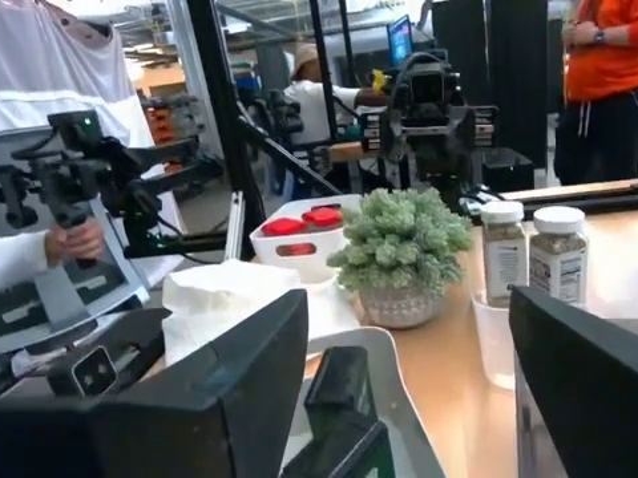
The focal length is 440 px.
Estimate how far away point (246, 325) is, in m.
0.084
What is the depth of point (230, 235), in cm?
74.9
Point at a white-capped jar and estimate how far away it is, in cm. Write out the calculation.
Pixel: (533, 252)
Edges: (529, 253), (586, 256)
Span in pixels = sqrt((586 - 529)^2 + (256 - 253)^2) = 57 px
True span: about 5.4 cm
Distance = focal length * true span / span in pixels = 440 * 5.4 / 57 = 41.7 cm
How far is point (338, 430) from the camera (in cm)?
21.6
